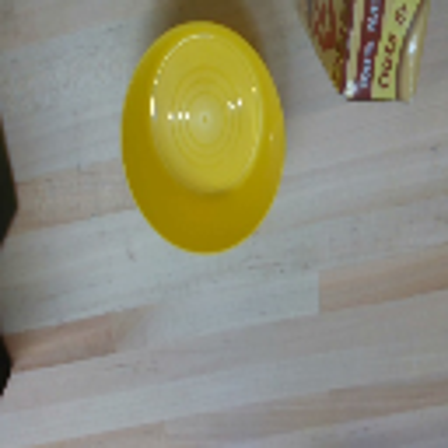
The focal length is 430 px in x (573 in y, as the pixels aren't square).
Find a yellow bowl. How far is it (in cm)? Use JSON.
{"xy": [204, 124], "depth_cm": 33.7}
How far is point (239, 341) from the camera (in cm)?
41.3
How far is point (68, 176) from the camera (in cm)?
35.6
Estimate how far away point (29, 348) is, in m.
0.418
